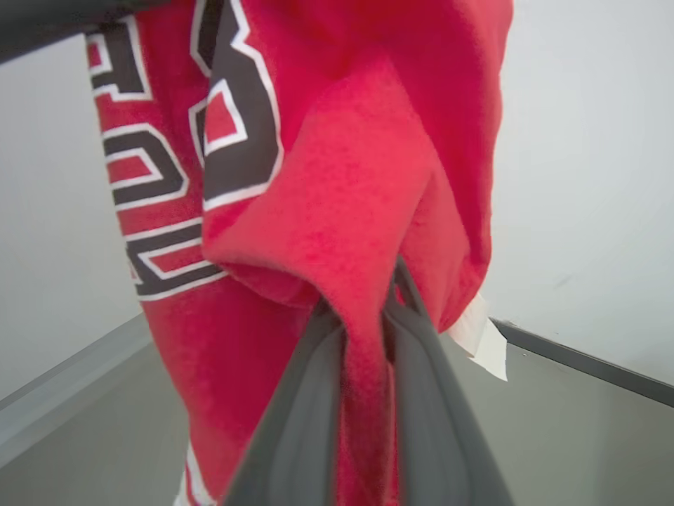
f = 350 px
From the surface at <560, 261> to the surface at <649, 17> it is 371 mm.
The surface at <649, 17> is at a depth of 430 mm.
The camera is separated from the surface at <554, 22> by 497 mm.
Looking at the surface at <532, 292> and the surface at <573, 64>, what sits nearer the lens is the surface at <573, 64>.
